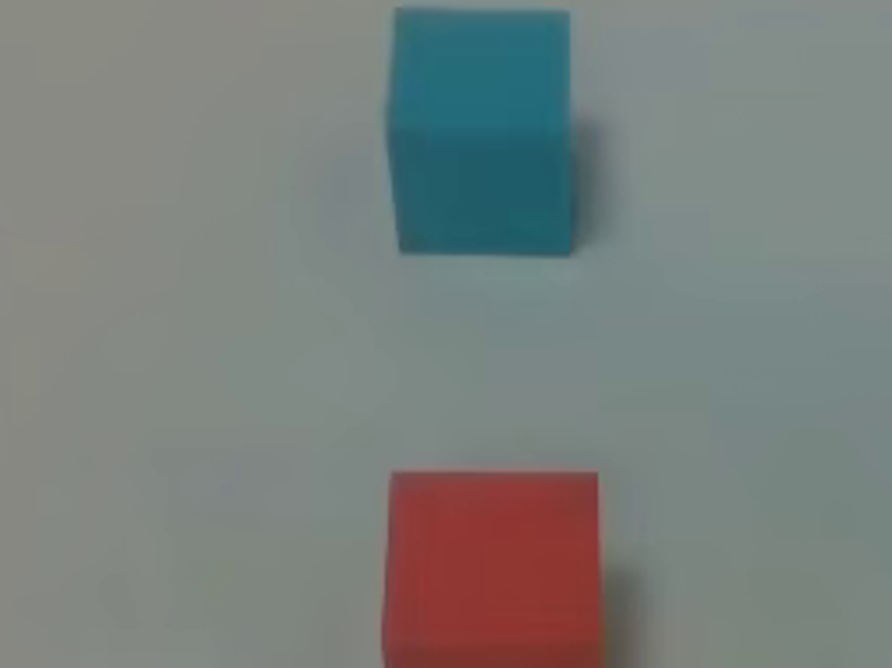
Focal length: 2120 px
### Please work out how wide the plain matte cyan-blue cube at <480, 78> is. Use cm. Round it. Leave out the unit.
4

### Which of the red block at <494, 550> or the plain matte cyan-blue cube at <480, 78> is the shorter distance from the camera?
red block

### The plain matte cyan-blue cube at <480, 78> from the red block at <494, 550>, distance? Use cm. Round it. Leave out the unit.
13

